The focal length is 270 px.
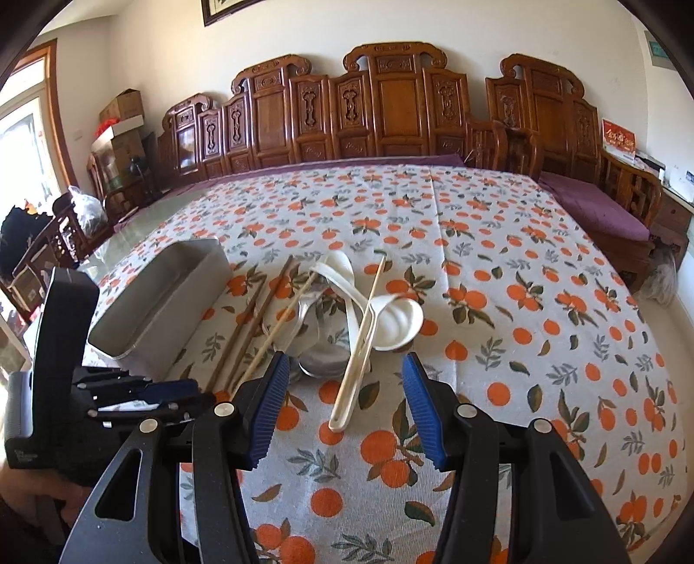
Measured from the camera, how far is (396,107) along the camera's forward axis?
41.85 inches

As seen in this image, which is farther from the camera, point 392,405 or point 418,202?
point 418,202

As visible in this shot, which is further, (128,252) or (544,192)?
(128,252)

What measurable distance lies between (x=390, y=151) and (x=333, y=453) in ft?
4.33

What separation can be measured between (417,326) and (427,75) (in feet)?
4.40

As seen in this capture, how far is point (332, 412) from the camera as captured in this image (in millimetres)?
176

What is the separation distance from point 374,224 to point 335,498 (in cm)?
36.0

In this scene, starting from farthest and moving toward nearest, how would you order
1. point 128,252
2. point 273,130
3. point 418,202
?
point 273,130, point 128,252, point 418,202

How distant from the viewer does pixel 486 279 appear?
10.88 inches

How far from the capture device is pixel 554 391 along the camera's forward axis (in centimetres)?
16.1

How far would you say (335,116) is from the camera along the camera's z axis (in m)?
1.16

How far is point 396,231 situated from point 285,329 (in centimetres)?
21.9

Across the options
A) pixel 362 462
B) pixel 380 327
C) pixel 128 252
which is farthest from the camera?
pixel 128 252

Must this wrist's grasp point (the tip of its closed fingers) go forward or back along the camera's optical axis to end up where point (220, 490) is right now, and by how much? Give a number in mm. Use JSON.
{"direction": "back", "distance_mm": 85}

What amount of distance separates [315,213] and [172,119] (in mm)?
1853

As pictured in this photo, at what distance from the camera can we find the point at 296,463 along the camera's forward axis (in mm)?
158

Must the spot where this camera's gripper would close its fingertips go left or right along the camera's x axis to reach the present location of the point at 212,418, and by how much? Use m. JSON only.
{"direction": "left", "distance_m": 0.043}

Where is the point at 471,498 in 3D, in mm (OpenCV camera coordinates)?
(31, 51, 46)

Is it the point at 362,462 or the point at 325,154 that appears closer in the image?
the point at 362,462

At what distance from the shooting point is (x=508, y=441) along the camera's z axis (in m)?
0.06

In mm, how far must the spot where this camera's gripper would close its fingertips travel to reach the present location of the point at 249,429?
67

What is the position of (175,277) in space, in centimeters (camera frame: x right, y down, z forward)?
(-26.8, -2.3, 35.8)

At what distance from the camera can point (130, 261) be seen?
0.47m

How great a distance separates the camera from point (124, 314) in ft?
0.87

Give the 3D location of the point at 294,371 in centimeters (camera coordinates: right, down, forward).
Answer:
(-4.4, 6.7, 21.9)

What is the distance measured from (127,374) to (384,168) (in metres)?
0.69

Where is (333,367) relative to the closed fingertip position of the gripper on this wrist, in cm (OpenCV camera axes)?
(-1.1, 2.4, 8.2)
